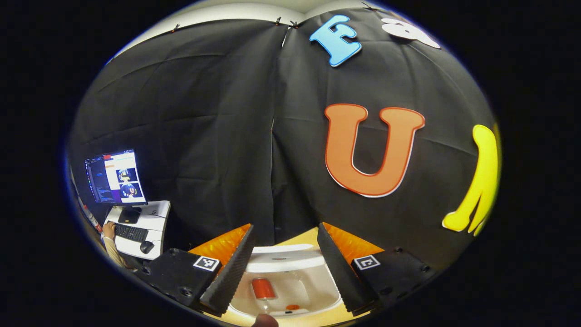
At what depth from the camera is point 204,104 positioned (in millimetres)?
502

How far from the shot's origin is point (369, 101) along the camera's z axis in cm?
32.7

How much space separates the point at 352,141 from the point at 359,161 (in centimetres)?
6.7

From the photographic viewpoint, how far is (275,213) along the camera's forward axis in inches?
30.25

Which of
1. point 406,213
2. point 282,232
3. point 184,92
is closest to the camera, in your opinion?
point 406,213

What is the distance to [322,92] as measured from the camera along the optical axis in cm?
44.4

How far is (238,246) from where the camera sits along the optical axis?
9.8 cm

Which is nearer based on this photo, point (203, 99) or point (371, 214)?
point (371, 214)

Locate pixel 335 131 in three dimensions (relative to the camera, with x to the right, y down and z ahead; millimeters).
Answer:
(146, -134, 438)

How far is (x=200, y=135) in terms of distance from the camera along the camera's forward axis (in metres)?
0.55

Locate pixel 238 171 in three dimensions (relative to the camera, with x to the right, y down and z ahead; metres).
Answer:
(-0.244, 0.020, 0.654)

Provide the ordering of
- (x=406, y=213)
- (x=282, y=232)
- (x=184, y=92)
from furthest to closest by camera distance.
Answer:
(x=282, y=232) → (x=184, y=92) → (x=406, y=213)

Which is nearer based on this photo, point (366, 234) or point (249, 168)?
point (366, 234)

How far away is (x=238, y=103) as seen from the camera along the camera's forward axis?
21.54 inches

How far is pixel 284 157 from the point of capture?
0.63 metres

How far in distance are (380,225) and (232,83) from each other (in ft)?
2.71

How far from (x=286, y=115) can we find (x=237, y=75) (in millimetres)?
321

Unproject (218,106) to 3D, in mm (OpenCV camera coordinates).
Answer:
(-312, -302, 525)

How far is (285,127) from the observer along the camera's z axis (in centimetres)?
57.4

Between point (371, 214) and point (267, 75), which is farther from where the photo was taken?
point (267, 75)

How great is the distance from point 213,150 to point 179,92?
1.236 feet

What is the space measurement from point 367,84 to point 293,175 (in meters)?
0.49

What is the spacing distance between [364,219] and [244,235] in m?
0.40
